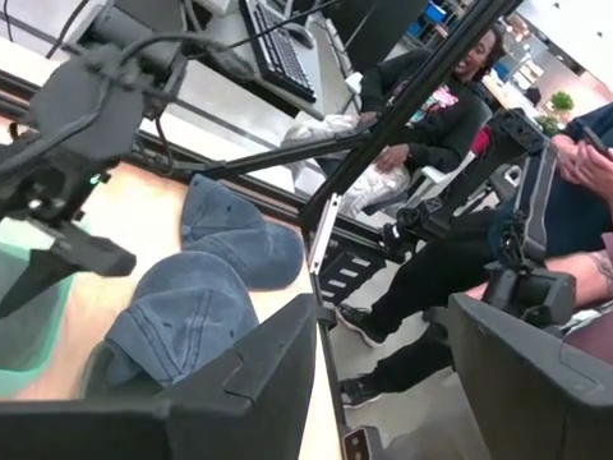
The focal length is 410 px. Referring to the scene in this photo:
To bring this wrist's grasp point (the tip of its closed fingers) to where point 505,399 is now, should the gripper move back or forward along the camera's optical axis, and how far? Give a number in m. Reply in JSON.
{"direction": "back", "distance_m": 0.035}

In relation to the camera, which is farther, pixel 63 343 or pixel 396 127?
pixel 396 127

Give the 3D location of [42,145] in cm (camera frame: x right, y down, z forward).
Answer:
(-17.1, -5.5, 28.2)

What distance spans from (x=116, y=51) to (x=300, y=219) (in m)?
0.550

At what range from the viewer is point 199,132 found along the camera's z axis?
83.8 cm

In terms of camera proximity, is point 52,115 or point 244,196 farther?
point 244,196

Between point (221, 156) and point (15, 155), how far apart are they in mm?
523

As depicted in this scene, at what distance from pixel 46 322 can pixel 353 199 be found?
1.572 metres

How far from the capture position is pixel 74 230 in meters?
0.352

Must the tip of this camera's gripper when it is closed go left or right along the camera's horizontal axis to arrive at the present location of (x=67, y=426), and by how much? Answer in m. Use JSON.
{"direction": "left", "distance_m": 0.040}

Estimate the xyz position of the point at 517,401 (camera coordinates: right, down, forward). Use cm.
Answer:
(3.7, 3.0, 6.8)

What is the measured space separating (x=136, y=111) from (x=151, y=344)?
0.208m

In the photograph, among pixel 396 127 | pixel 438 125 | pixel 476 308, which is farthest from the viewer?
pixel 438 125

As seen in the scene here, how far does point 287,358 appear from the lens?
75 mm

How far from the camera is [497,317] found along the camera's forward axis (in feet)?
0.279

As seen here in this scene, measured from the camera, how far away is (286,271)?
68.0 cm

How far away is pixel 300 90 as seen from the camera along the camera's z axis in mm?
1098

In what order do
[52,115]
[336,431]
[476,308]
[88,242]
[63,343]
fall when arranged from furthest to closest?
[336,431] → [63,343] → [88,242] → [52,115] → [476,308]

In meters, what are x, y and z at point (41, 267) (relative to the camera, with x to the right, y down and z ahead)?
(-0.216, 0.031, 0.353)

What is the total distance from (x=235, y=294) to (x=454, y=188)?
0.546m

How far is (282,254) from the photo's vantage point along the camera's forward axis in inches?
26.90

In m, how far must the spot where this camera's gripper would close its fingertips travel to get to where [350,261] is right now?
0.825

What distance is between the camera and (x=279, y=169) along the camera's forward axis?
0.917 m

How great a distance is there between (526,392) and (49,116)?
315mm

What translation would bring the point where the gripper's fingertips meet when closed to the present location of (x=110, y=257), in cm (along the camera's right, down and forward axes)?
(-17.6, 0.2, 23.7)

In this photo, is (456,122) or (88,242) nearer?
(88,242)

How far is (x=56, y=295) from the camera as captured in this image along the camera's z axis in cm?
42.1
